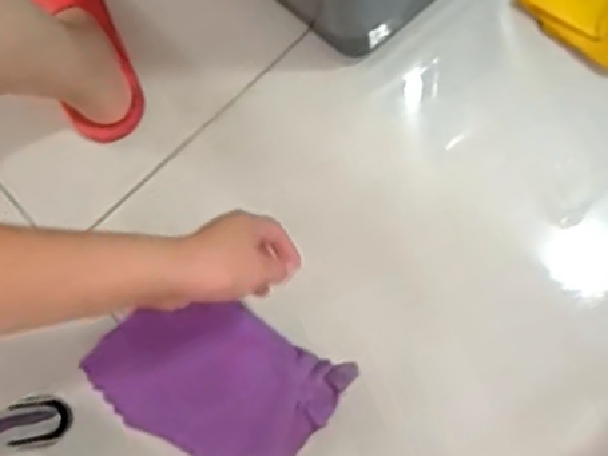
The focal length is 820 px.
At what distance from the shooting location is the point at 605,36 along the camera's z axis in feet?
2.799

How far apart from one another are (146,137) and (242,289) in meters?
0.368

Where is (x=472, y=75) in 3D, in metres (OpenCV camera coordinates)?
(0.189, -0.171, 0.897)

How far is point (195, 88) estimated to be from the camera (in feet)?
3.016

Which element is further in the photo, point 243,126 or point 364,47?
point 243,126

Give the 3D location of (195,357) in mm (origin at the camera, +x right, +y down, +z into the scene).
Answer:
(-105, 124, 855)

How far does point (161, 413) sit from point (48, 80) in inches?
13.55

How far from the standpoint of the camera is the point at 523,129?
2.963 ft

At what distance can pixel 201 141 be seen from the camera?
0.916 m

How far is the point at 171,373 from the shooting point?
858 millimetres

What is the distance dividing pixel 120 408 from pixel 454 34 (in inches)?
20.56

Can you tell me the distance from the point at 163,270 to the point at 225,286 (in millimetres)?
56

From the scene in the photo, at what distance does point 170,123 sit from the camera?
0.915m

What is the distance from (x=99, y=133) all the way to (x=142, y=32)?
0.130m

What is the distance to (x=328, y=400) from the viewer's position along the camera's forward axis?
832 millimetres

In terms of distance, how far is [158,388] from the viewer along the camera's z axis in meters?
0.861

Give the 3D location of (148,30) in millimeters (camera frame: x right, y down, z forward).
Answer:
(-178, -229, 946)

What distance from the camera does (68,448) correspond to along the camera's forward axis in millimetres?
875

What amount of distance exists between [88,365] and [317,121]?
34.6 centimetres
